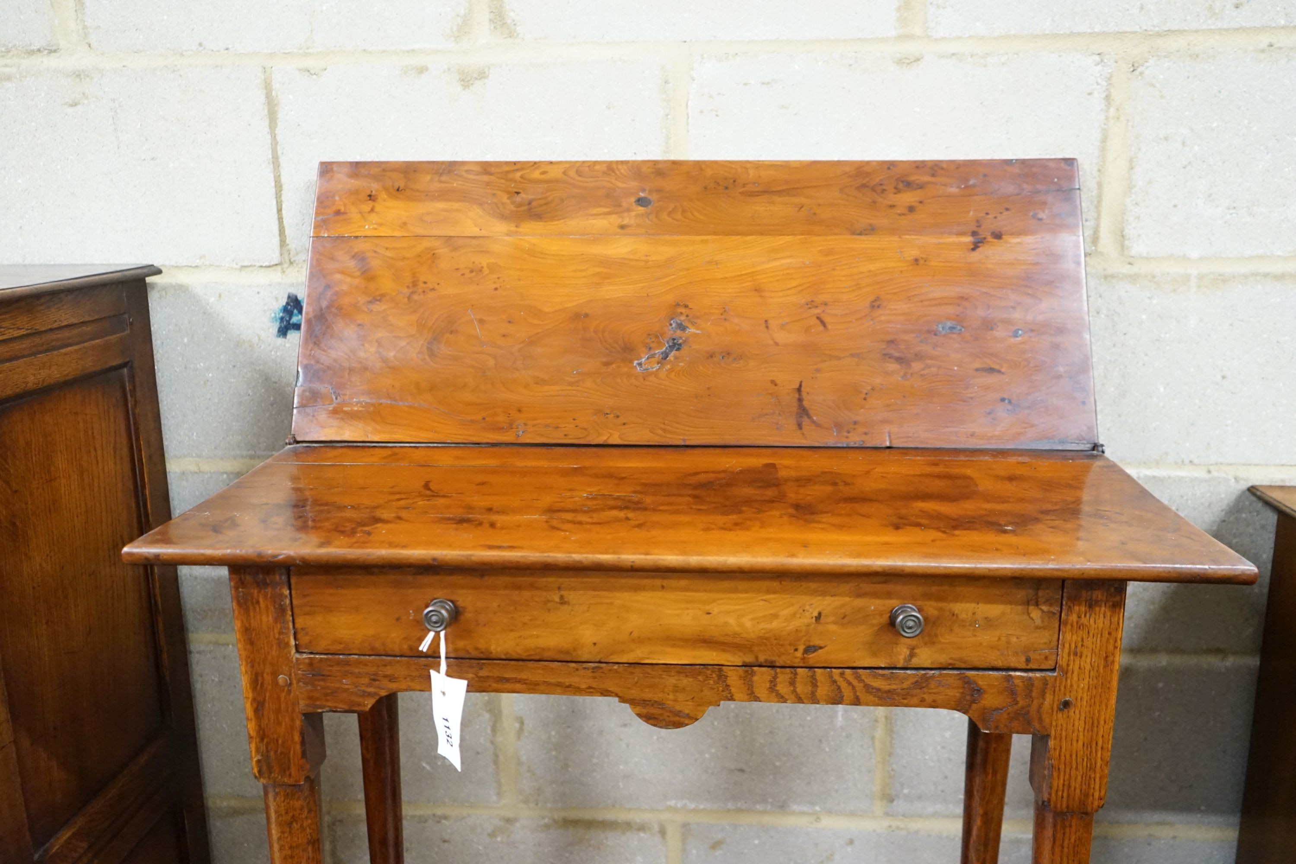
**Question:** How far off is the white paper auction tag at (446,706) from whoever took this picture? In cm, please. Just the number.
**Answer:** 107

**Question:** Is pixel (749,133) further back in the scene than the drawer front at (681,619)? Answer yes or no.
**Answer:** yes

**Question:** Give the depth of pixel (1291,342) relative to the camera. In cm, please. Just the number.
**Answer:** 139

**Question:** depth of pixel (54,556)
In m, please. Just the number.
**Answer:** 1.33

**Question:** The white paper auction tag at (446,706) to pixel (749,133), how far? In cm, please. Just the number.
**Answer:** 67

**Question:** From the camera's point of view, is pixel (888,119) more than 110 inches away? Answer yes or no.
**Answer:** no

